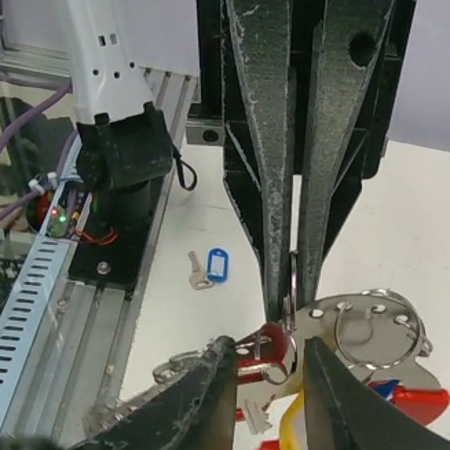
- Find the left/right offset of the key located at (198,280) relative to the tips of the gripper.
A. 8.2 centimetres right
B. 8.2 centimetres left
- B
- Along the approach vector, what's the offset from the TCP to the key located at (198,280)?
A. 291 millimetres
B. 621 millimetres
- A
